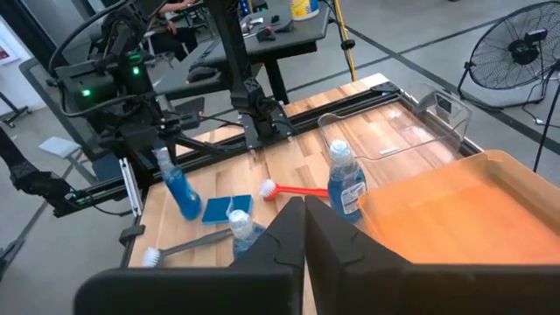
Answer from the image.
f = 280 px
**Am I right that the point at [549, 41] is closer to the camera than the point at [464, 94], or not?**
yep

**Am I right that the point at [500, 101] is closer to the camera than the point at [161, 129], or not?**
nope

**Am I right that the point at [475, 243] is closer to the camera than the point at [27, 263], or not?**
yep

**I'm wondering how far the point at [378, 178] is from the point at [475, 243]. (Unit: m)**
~0.20 metres

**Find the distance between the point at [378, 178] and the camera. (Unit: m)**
~0.58 metres

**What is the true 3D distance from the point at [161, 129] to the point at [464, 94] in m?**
~2.23 metres

